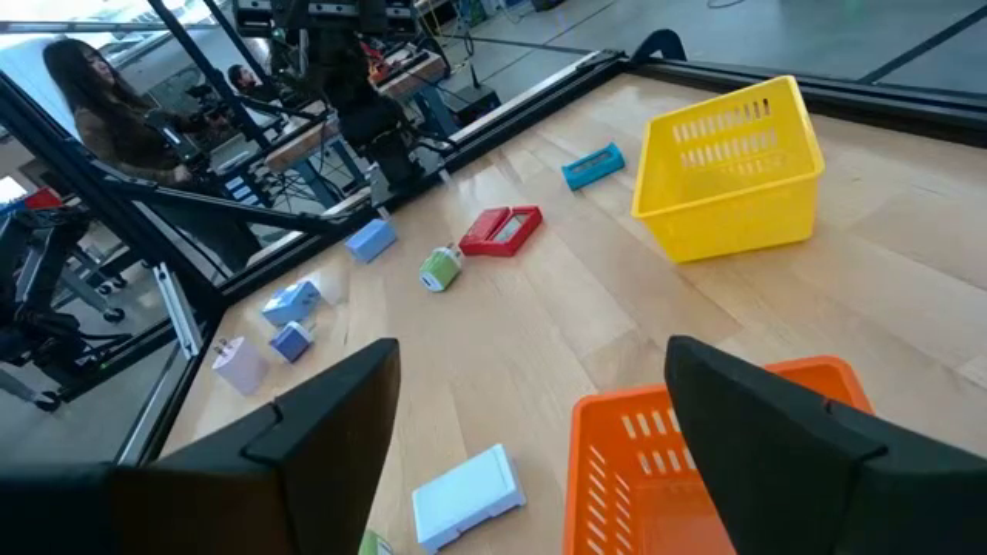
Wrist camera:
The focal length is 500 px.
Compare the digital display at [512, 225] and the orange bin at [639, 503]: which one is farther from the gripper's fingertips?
the digital display

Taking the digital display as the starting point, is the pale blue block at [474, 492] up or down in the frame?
down

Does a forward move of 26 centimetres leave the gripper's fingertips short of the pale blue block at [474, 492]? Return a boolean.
false

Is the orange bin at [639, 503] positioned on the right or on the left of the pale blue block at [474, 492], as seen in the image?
right

